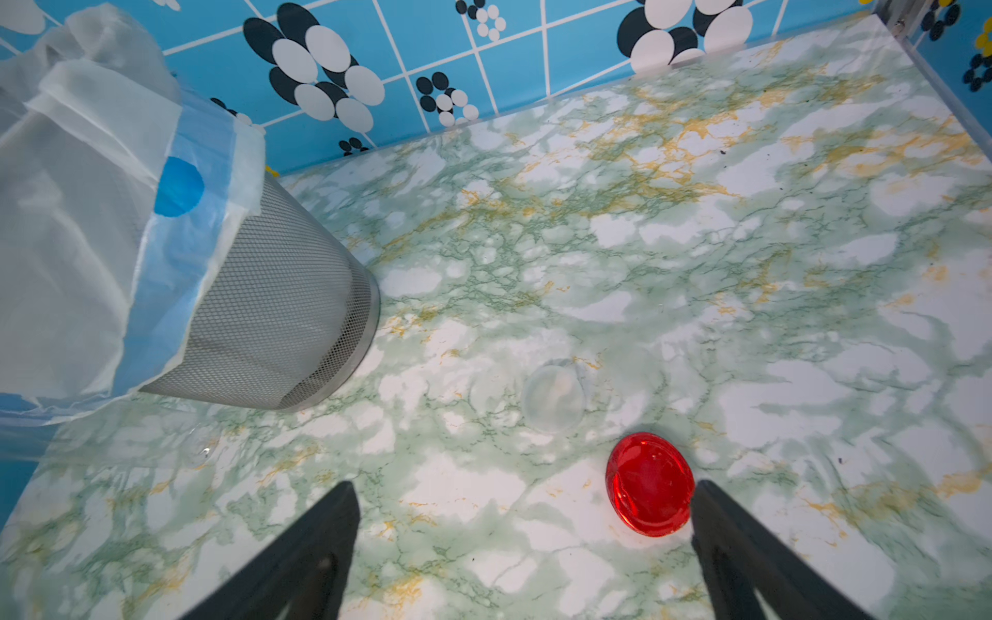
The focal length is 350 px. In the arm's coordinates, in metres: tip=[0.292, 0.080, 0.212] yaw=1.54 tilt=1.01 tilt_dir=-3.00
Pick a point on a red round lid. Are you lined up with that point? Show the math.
Red round lid: at (649, 474)
Spot straight below the gripper: (586, 512)
Gap right in the image ≈ 0.048 m
Gap up in the image ≈ 0.022 m
Image right, in the arm's axes = (cos(yaw), sin(yaw)) = (cos(1.54), sin(1.54)) = (0.031, 1.000)
Image up, in the arm's axes = (-sin(yaw), cos(yaw)) = (-1.000, 0.031)
Move = gap right · image right + gap up · image up = 0.048 · (0.031, 1.000) + 0.022 · (-1.000, 0.031) = (-0.021, 0.049) m
New position = tip + move = (0.292, 0.080) + (-0.021, 0.049) = (0.271, 0.129) m
Distance to move = √((-0.021)² + 0.049²) = 0.053 m
Lined up (within 0.02 m)? 0.053 ≥ 0.02, so no
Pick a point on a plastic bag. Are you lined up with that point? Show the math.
Plastic bag: at (132, 171)
Spot straight below the gripper: (586, 512)
Gap right in the image ≈ -0.195 m
Gap up in the image ≈ 0.137 m
Image right, in the arm's axes = (cos(yaw), sin(yaw)) = (cos(1.54), sin(1.54)) = (0.031, 1.000)
Image up, in the arm's axes = (-sin(yaw), cos(yaw)) = (-1.000, 0.031)
Move = gap right · image right + gap up · image up = -0.195 · (0.031, 1.000) + 0.137 · (-1.000, 0.031) = (-0.143, -0.191) m
New position = tip + move = (0.292, 0.080) + (-0.143, -0.191) = (0.149, -0.111) m
Distance to move = √((-0.143)² + (-0.191)²) = 0.239 m
Lined up (within 0.02 m)? 0.239 ≥ 0.02, so no
